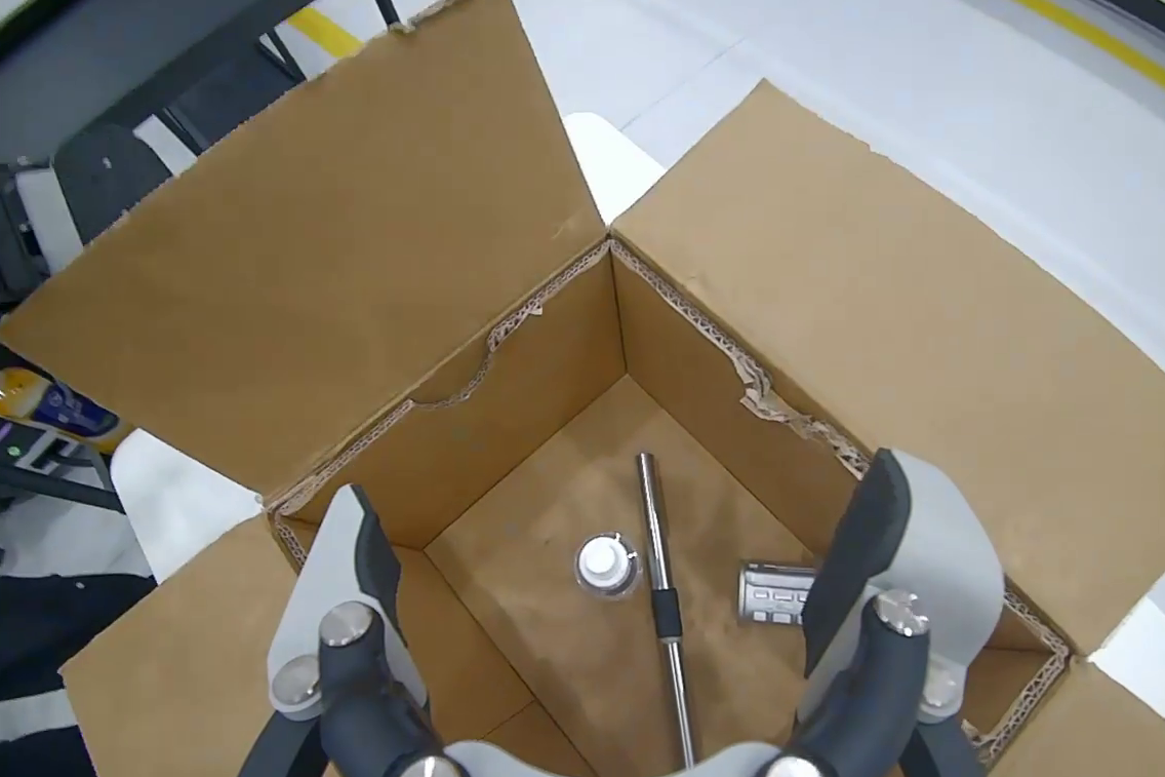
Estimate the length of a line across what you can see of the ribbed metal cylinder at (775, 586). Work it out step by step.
True size ~ 3.6 cm
Opposite edges: (772, 623), (778, 565)
Size in the image = sqrt((778 - 772)**2 + (623 - 565)**2) = 58 px
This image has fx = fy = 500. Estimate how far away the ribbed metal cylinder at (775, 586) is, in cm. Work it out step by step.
Depth = focal length * true size / size in the image = 500 * 3.6 / 58 = 31.0 cm
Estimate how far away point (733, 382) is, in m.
0.271
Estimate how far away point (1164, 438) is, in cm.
20.9
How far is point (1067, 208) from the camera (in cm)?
115.2
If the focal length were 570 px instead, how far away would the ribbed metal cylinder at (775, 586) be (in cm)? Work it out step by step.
Depth = focal length * true size / size in the image = 570 * 3.6 / 58 = 35.4 cm
